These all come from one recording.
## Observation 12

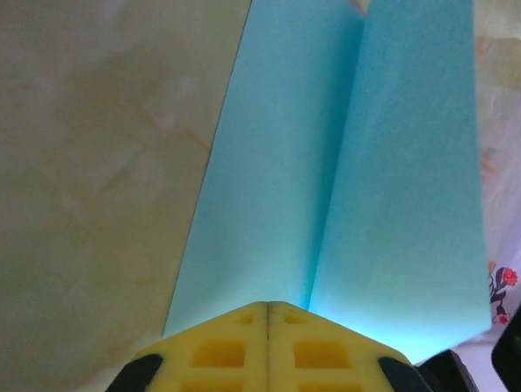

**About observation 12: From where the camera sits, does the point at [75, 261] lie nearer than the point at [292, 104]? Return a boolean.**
true

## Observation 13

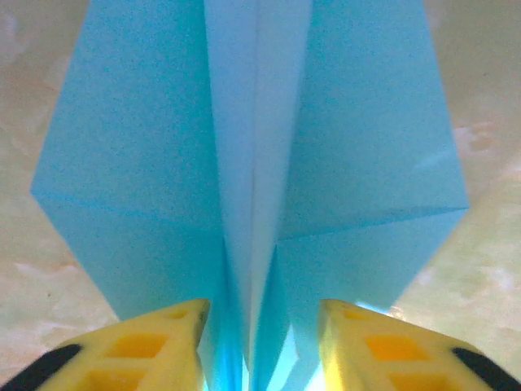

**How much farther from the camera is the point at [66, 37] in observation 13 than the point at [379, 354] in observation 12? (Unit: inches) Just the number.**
1.4

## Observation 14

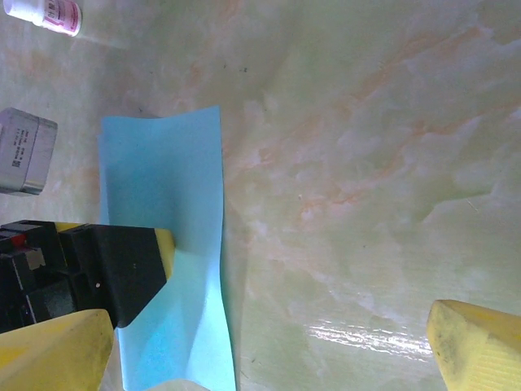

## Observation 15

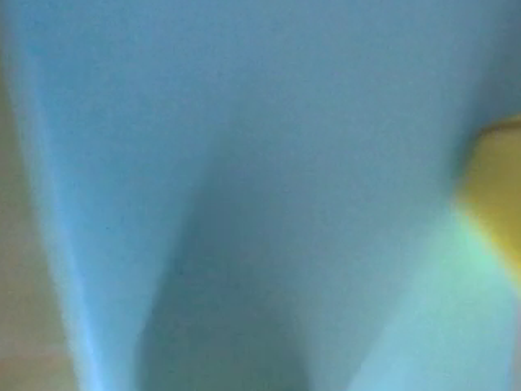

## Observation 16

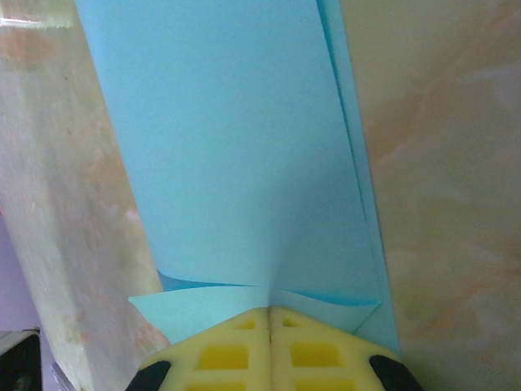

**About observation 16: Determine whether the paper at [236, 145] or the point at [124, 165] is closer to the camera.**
paper at [236, 145]

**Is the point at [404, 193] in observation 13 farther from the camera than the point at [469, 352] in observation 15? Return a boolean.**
false

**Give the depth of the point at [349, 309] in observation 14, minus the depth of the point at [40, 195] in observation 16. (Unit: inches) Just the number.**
-4.7

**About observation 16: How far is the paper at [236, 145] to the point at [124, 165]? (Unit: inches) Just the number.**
2.9

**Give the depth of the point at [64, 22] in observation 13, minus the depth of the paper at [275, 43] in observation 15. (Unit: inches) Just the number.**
0.8

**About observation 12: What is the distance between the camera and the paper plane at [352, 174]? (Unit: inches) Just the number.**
4.1

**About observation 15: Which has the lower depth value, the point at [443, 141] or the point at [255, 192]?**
point at [255, 192]

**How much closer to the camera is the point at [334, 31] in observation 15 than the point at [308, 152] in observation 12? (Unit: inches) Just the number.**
1.0

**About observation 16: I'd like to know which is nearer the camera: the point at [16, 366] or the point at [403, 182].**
point at [403, 182]

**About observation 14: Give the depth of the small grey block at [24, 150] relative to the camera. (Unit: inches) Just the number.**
6.6

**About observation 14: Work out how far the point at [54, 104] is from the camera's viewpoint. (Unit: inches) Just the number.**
13.4

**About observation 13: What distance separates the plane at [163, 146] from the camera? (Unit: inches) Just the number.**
4.1

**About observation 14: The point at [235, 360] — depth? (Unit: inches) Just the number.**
8.2

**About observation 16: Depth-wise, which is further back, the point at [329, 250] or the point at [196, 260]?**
point at [196, 260]

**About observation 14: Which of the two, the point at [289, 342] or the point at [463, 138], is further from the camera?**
point at [289, 342]

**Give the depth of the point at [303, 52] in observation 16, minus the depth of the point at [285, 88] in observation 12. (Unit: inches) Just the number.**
-1.1

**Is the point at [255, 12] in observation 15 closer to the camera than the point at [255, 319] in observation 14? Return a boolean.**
true

